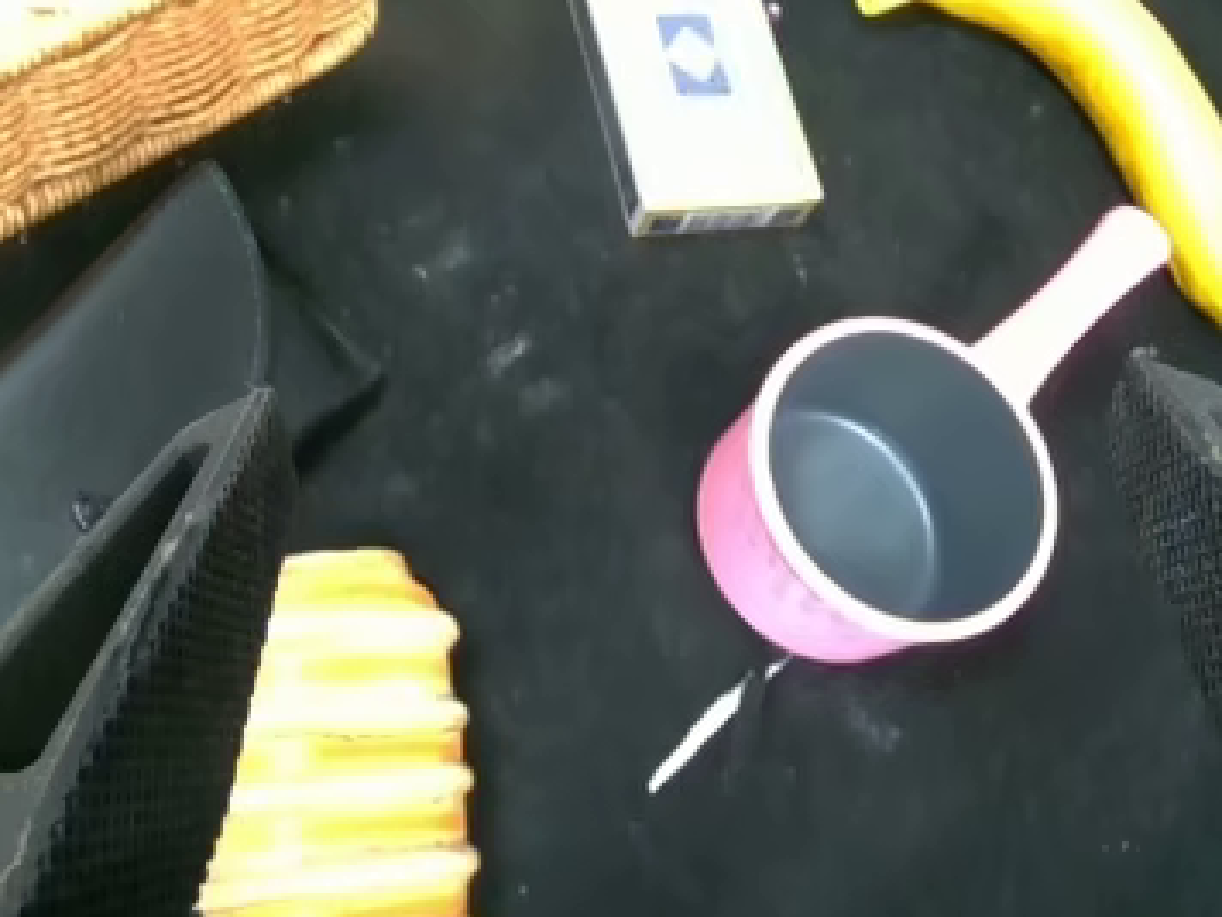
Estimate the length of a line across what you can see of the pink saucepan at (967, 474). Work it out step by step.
Physical size ≈ 8.0 cm
Edges: (905, 320), (1019, 603)
Size in the image = sqrt((1019 - 905)^2 + (603 - 320)^2) = 305 px
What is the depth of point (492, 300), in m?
0.328
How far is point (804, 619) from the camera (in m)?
0.289
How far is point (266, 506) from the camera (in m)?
0.117
